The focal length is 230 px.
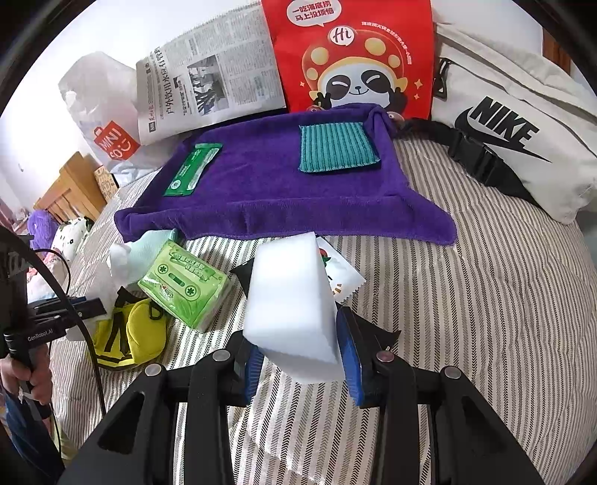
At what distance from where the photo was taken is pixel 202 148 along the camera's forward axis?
34.2 cm

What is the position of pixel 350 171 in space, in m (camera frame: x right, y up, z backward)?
(0.053, 0.091, -0.242)

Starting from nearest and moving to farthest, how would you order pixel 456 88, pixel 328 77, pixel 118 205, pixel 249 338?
pixel 249 338 < pixel 456 88 < pixel 328 77 < pixel 118 205

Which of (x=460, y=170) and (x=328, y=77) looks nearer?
(x=460, y=170)

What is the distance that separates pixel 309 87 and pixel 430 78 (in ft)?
0.595

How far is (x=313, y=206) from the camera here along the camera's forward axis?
0.186 m

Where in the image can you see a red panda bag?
(351, 56)

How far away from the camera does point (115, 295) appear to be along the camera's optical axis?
0.595 feet

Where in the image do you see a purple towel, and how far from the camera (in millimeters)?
(269, 190), 252 millimeters

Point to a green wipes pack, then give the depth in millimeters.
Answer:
(192,170), 311 millimeters

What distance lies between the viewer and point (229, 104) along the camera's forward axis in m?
0.309

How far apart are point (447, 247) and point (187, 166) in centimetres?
37.3

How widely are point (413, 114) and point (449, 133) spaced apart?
2.44 inches

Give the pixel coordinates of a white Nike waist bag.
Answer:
(515, 131)

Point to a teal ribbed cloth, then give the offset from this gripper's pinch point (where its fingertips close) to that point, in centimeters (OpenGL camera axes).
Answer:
(336, 147), offset (3.8, 16.2, -12.2)

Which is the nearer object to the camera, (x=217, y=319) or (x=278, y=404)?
(x=278, y=404)

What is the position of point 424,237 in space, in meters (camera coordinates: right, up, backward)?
(0.105, 0.014, -0.179)

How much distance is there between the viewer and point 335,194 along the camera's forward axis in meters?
0.227

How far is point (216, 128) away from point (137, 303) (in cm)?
31.6

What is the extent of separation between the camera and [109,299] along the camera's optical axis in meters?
0.171

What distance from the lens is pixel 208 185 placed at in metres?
0.287

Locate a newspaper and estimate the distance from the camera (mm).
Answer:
(209, 82), 279 mm

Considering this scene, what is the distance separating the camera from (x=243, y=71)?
26.3cm
